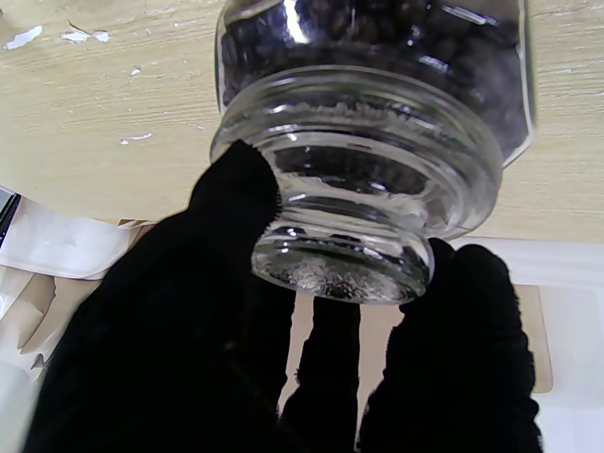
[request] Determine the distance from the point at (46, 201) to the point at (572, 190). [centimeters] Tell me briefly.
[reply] Approximately 92.0 centimetres.
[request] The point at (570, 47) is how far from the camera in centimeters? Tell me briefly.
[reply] 19.4 centimetres, roughly.
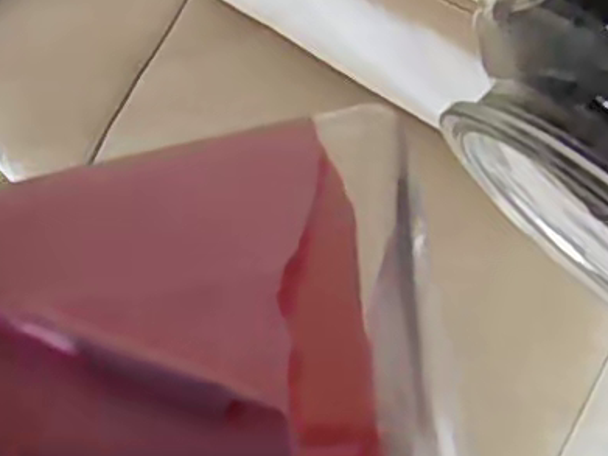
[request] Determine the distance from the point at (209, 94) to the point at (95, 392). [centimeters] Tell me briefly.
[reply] Approximately 55.8 centimetres.
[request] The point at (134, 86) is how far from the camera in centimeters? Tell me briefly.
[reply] 64.1 centimetres, roughly.
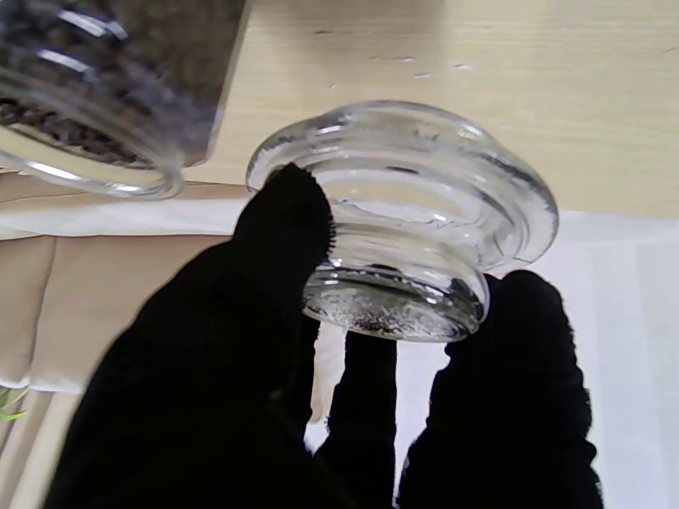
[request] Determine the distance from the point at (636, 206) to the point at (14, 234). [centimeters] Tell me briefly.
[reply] Approximately 83.9 centimetres.
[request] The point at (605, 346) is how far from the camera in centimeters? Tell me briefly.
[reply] 36.6 centimetres, roughly.
